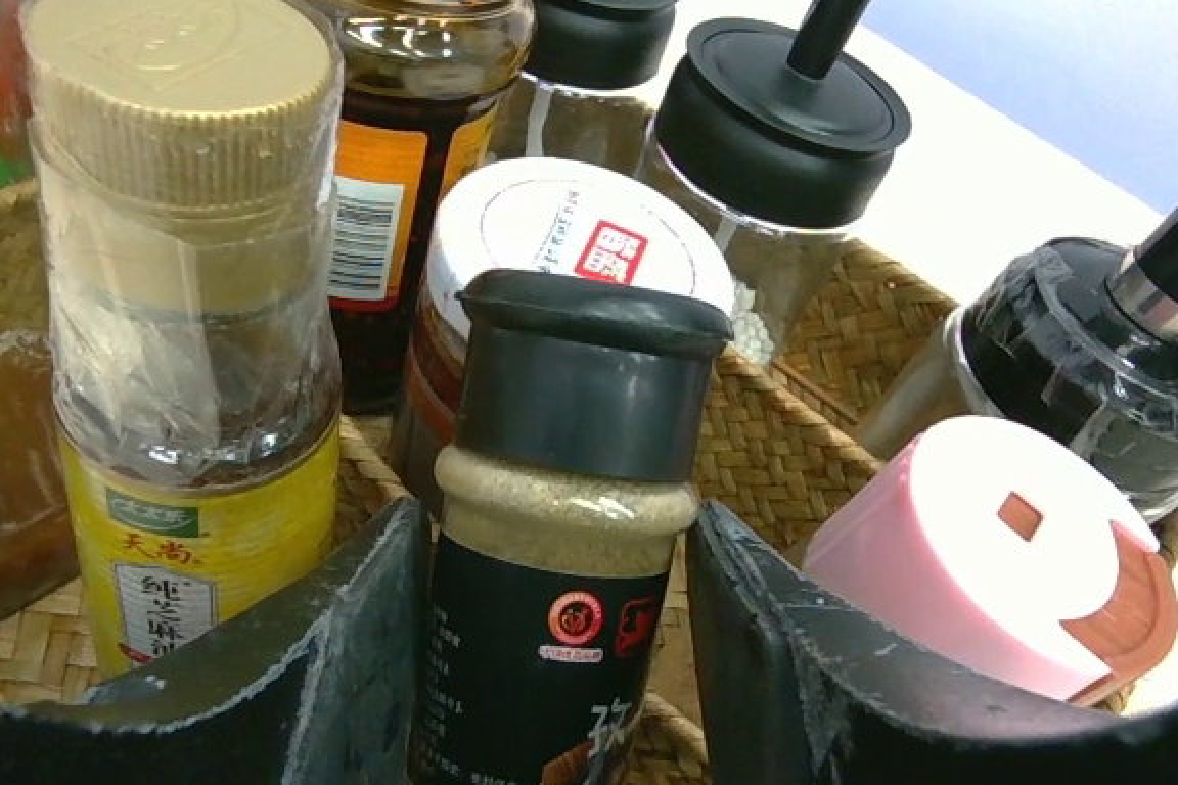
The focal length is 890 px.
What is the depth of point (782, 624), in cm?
9.2
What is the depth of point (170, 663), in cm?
8.2
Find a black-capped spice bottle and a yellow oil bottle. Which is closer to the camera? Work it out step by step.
Black-capped spice bottle: at (563, 448), depth ≈ 11.5 cm
Yellow oil bottle: at (185, 283), depth ≈ 8.8 cm
Comparison: 8.8 < 11.5
Closer to the camera: yellow oil bottle
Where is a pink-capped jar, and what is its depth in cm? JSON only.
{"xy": [994, 559], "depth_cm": 12.9}
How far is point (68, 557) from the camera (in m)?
0.197
